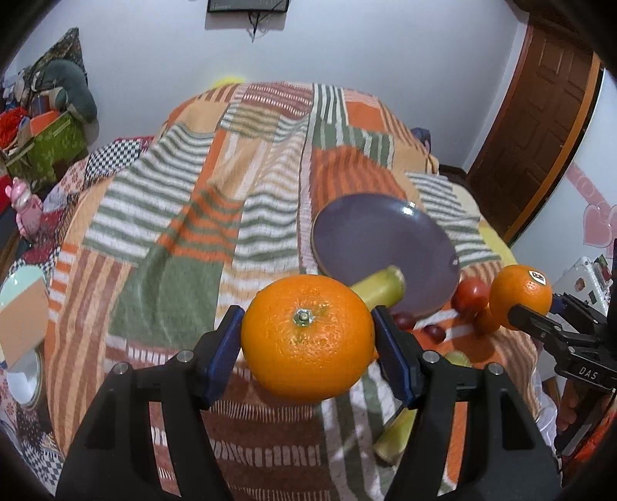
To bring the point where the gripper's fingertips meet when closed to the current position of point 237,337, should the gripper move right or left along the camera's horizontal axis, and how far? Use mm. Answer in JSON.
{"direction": "left", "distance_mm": 31}

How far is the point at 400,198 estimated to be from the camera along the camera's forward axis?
1.195ft

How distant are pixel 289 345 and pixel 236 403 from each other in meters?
0.112

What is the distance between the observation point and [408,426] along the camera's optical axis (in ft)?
0.389

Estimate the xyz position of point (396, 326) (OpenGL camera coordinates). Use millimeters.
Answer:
(36, -32, -90)

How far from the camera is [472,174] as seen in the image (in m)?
1.796

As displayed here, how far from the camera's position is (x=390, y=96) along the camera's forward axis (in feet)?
4.111

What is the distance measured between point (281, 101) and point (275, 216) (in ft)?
1.233

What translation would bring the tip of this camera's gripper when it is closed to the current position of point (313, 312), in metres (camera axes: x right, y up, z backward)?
(0.002, 0.009, 0.038)

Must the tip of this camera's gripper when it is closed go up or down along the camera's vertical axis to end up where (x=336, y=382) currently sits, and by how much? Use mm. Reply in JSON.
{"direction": "down", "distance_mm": 18}

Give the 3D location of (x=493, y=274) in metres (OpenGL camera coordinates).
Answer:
(0.285, -0.041, -0.285)

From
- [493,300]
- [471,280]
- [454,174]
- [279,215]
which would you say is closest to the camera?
[493,300]

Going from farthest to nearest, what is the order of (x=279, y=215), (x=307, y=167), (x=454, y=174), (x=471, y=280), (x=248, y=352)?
(x=454, y=174) → (x=307, y=167) → (x=279, y=215) → (x=471, y=280) → (x=248, y=352)

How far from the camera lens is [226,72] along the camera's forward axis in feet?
3.103

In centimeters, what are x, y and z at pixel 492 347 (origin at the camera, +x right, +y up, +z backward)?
(21.5, -11.7, -19.8)

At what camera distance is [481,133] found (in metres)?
1.562

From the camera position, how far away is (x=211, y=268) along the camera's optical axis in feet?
0.738

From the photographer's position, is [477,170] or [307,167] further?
[477,170]

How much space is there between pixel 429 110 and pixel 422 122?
0.378 ft

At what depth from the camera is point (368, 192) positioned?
1.094ft

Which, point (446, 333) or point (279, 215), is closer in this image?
point (446, 333)

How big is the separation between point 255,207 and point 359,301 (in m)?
0.222

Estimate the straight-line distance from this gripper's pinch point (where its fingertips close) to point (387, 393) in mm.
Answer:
111

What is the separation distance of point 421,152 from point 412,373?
0.636m

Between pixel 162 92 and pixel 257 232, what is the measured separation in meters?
1.284

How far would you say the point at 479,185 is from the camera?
172.9 centimetres

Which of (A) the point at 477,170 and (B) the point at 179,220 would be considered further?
(A) the point at 477,170
